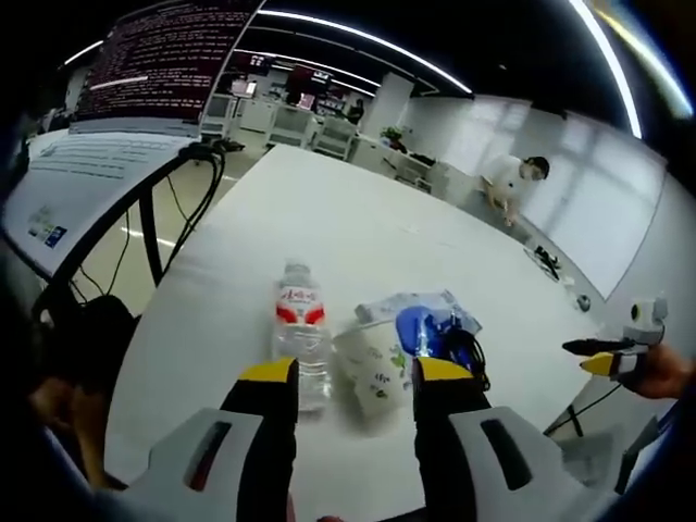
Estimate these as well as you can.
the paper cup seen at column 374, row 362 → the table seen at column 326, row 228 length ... 1 foot
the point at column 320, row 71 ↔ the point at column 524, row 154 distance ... 10 feet
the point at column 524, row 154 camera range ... 8 feet
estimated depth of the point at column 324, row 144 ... 9 feet
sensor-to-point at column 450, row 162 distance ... 13 feet
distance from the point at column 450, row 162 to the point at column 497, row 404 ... 15 feet
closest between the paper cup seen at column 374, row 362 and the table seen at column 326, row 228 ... the paper cup
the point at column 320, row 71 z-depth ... 8 feet
